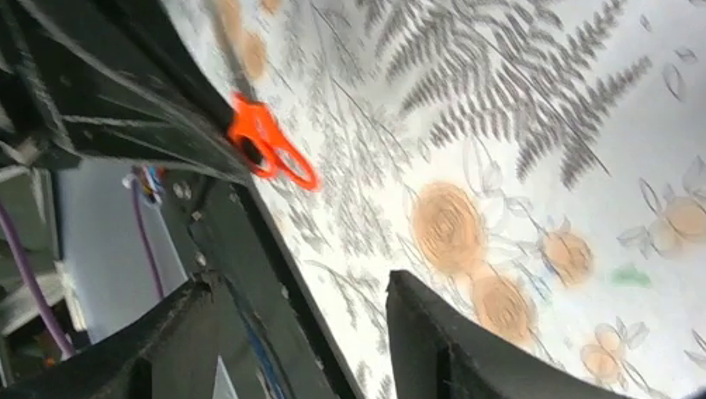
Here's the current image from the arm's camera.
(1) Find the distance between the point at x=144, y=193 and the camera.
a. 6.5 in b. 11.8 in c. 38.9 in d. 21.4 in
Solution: d
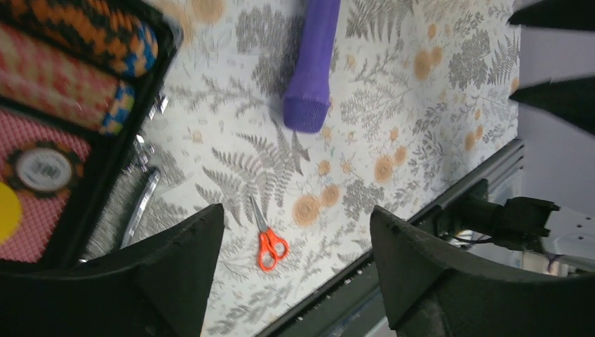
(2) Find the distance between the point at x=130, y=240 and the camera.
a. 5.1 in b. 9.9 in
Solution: b
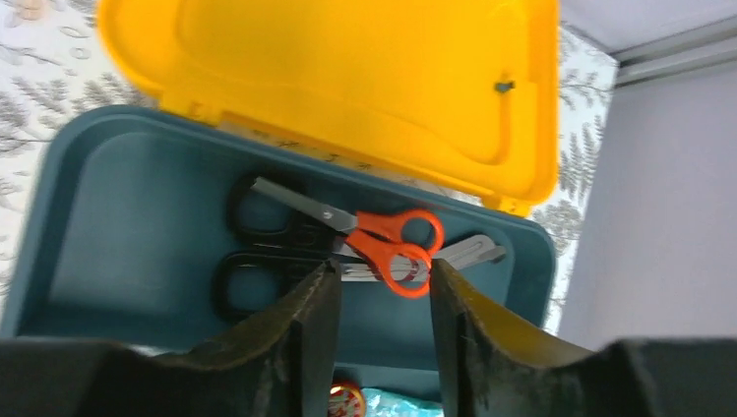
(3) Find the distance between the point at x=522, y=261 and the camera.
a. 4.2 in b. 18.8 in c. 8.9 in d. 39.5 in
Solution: c
